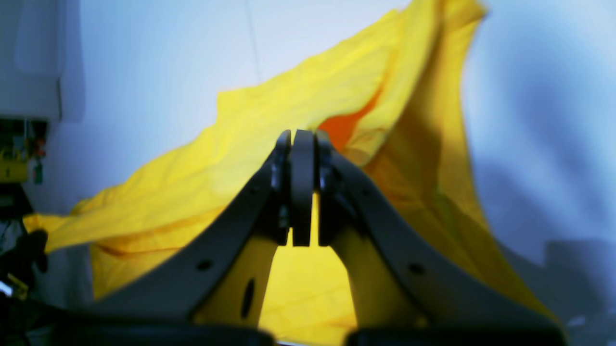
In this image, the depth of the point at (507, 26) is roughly 17 centimetres.
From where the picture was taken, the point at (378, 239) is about 7 centimetres away.
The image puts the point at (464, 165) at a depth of 18 centimetres.
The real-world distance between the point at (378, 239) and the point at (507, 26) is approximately 19 centimetres.
